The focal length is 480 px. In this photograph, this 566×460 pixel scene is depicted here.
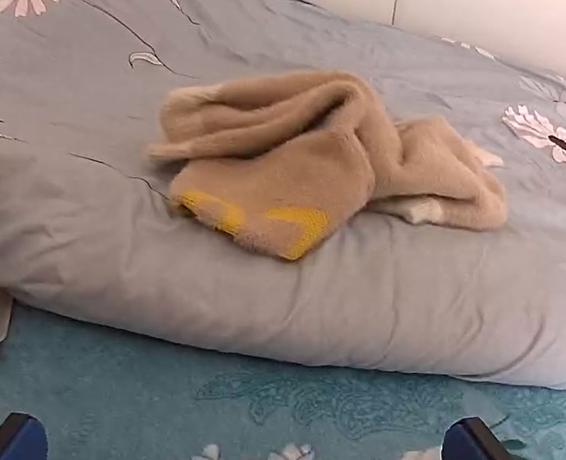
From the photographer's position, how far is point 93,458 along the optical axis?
0.909 ft

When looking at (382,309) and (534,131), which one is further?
(534,131)

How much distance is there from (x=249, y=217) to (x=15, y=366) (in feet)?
0.75

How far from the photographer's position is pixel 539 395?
34.4 centimetres

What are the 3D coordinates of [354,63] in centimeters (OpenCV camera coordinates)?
(13.2, -30.0, 82.4)

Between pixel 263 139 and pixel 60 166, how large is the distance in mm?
192

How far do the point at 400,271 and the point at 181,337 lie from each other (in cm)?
18.5

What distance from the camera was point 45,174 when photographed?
376 millimetres

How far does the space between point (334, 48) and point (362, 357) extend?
697 millimetres

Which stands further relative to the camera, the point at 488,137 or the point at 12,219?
the point at 488,137

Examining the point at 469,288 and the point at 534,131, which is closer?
the point at 469,288

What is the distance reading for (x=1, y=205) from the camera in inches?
13.81

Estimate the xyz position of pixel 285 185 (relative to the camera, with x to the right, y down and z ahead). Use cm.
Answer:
(0.3, -3.9, 41.9)

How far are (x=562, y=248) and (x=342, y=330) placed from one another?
0.887 feet

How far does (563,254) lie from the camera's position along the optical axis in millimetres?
432

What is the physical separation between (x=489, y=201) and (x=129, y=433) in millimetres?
391

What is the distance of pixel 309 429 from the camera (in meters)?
0.32

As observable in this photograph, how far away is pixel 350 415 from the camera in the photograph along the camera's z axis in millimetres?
325

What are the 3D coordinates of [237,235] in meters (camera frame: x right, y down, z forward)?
(-0.037, 0.005, 0.389)

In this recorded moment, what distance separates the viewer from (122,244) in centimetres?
37.0

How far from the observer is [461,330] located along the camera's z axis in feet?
1.17
